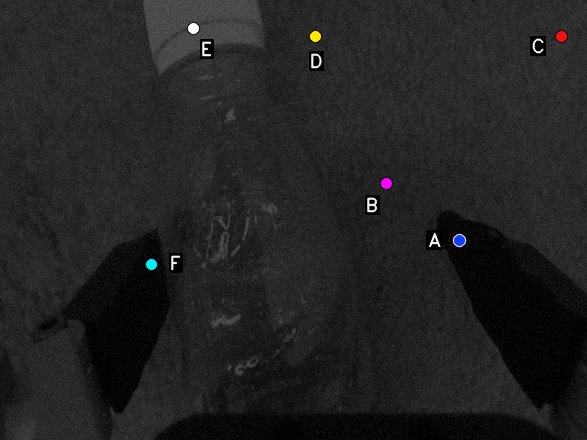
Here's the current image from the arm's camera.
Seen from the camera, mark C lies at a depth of 12 cm.
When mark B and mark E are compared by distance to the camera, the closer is mark E.
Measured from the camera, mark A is 11 cm away.
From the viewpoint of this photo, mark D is 12 cm away.
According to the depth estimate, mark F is 10 cm from the camera.
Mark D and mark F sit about 9 cm from each other.
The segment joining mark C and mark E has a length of 14 cm.
